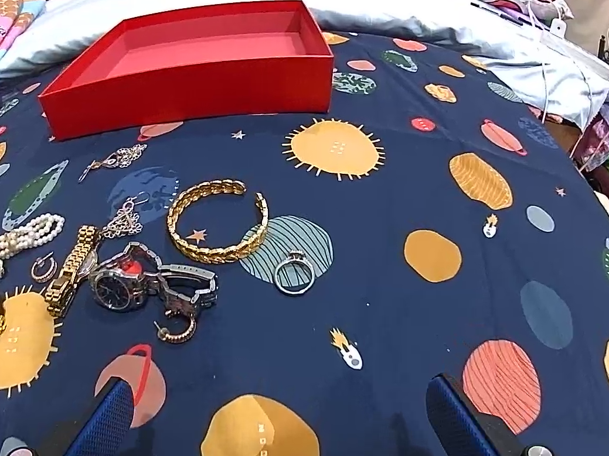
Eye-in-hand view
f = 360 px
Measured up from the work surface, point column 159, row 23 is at 33 mm.
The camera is 148 mm above the work surface.
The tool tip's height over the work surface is 20 mm.
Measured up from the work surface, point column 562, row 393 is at 0 mm.
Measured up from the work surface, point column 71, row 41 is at 32 mm.
